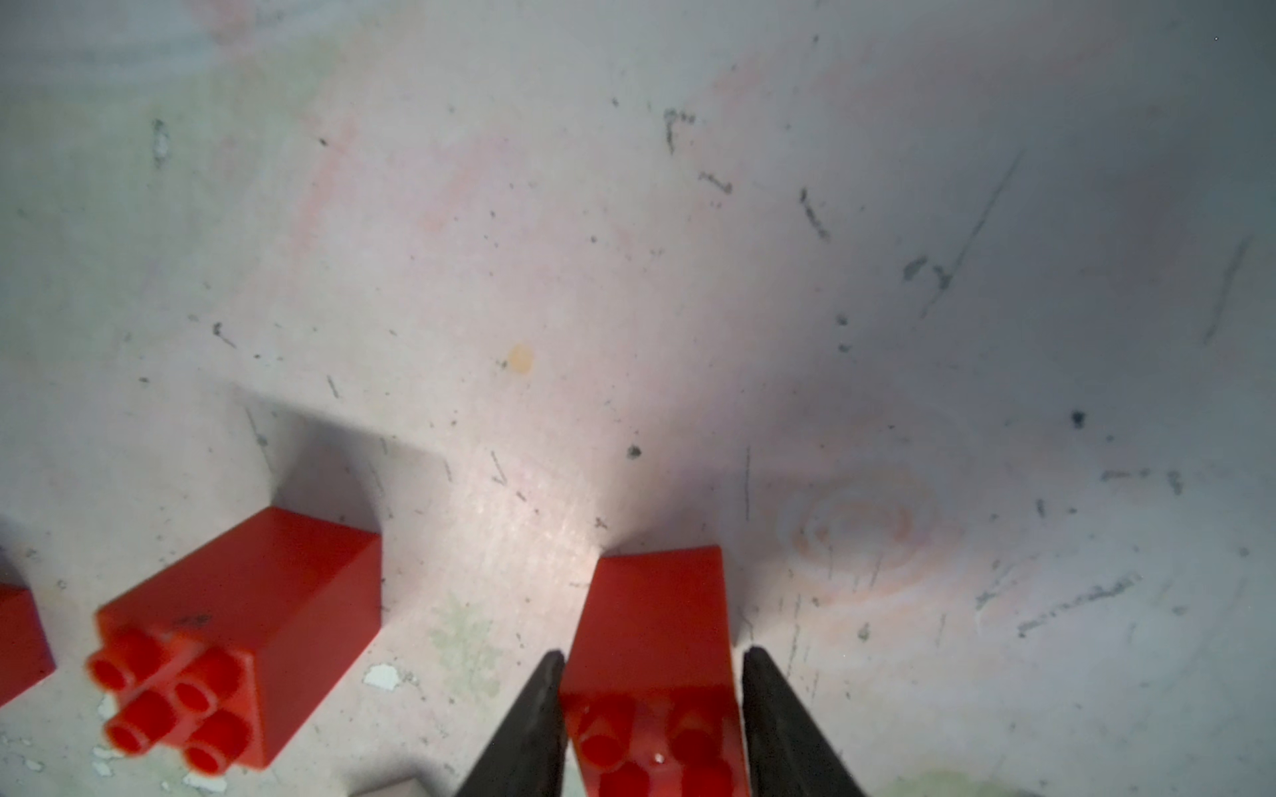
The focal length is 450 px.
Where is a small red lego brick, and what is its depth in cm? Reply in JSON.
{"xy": [236, 635], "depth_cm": 8.7}
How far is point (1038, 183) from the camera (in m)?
0.08
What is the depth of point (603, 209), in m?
0.09
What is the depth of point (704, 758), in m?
0.07
